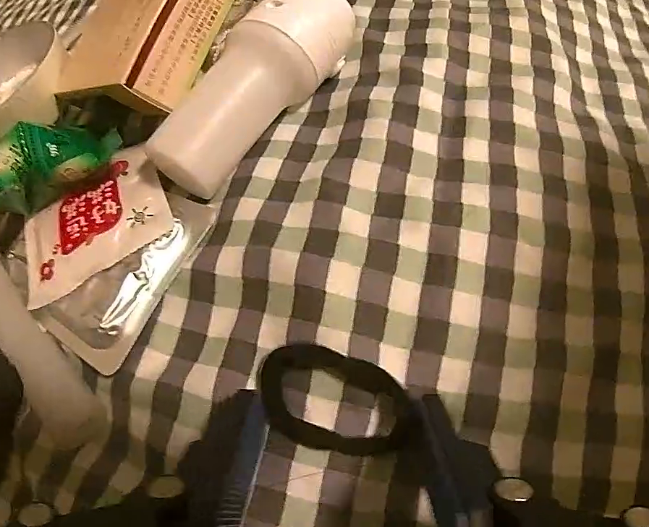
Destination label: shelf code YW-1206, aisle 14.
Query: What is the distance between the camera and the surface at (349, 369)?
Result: Around 4.7 inches
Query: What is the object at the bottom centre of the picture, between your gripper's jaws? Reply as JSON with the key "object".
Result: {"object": "black ring-shaped band"}
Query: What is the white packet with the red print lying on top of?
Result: The white packet with the red print is lying on top of a silvery sealed pack.
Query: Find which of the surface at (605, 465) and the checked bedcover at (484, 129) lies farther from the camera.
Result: The checked bedcover at (484, 129)
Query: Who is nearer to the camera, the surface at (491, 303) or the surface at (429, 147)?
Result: The surface at (491, 303)
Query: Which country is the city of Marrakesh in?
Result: Morocco
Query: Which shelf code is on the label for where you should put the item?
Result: The shelf code is YW-1206.
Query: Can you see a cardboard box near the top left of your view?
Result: Yes, there is a cardboard box near the top left.
